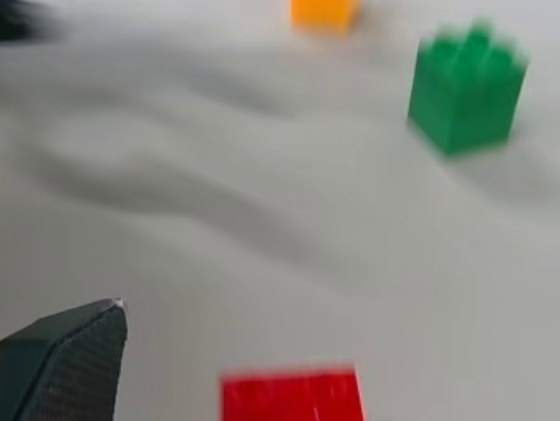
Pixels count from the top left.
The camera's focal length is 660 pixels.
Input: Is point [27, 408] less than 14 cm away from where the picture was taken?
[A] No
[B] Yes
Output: B
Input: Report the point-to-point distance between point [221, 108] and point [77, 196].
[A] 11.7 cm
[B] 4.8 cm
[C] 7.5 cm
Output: C
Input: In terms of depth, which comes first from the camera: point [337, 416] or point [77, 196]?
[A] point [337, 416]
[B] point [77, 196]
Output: A
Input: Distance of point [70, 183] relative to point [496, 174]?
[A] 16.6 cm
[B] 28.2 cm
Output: A
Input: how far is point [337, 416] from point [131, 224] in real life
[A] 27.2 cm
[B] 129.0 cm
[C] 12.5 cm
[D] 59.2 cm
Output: C
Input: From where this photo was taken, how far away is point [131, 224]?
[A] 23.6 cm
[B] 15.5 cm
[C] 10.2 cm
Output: A
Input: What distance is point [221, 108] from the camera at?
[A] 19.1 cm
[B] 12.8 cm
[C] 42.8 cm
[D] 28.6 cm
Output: D
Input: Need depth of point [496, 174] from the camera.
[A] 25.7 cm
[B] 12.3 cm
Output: A
